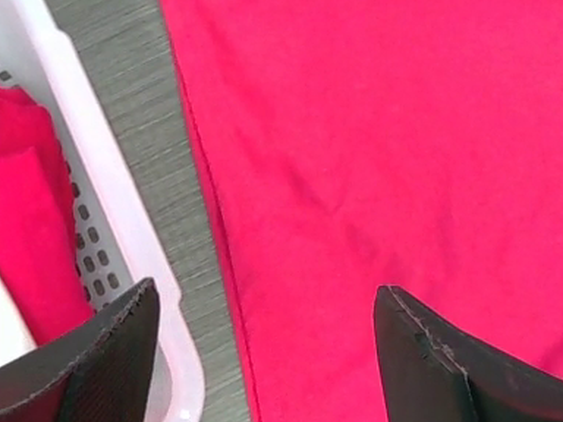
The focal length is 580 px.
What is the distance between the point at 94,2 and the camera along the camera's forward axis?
391 millimetres

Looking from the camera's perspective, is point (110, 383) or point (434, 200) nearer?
point (110, 383)

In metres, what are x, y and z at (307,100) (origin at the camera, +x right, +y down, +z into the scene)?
(0.016, -0.071, 0.370)

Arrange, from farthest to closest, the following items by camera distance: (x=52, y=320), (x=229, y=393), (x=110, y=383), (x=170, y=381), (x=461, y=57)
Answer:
(x=461, y=57), (x=229, y=393), (x=52, y=320), (x=170, y=381), (x=110, y=383)

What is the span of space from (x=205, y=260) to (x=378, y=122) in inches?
5.48

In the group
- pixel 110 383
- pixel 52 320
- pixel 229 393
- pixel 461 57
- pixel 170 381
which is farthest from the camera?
pixel 461 57

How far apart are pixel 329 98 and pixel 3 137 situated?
0.194 m

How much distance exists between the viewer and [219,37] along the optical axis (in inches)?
14.95

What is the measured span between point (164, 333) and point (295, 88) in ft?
0.621

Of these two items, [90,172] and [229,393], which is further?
[229,393]

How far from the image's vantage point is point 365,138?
1.197 ft

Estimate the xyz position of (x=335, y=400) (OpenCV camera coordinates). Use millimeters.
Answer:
(32, 113, 339)

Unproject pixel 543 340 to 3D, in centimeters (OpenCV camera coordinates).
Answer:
(15.6, 7.7, 33.8)

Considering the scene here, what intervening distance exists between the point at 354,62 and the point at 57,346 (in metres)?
0.311

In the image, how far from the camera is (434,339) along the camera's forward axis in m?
0.104

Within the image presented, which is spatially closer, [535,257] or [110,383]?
[110,383]

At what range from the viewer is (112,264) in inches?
13.98

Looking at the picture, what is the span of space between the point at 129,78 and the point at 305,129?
121 millimetres

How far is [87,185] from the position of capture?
0.358 metres

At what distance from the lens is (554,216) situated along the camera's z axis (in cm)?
35.1

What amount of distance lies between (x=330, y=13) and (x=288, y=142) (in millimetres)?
92

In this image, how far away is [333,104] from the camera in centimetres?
36.9

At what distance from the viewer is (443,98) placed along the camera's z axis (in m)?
0.367
